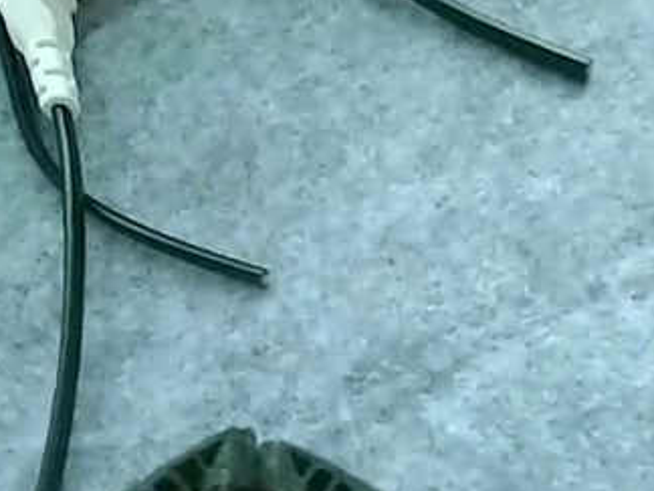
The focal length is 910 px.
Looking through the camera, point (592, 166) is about 6.7 in away.
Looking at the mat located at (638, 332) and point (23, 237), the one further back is point (23, 237).
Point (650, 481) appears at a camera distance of 5.7 in.
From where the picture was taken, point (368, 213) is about 7.0 in away.
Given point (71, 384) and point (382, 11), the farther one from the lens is point (382, 11).
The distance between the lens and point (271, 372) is 6.6 in.
